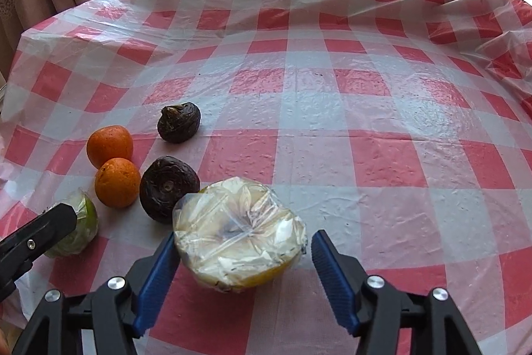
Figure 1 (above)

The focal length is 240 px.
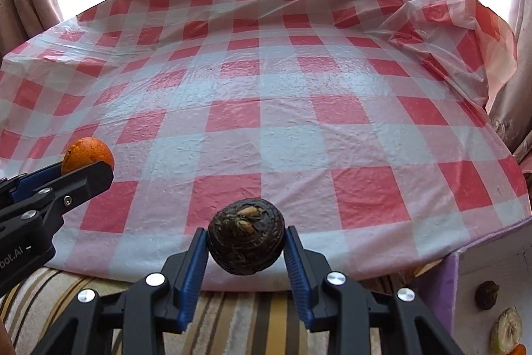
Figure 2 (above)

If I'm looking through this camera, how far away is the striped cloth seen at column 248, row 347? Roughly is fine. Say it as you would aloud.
Eleven centimetres
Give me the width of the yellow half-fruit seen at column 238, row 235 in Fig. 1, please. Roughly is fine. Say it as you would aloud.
Six centimetres
